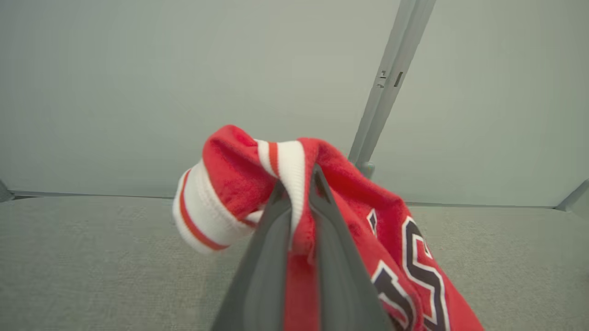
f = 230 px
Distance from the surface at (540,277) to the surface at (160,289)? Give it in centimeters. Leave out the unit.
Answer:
43.5
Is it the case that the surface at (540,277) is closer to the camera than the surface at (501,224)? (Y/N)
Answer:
Y.
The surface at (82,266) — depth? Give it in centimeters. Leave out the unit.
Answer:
20.4
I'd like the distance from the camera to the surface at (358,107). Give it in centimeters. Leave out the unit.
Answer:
44.9
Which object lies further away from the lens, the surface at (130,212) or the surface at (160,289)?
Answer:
surface at (130,212)
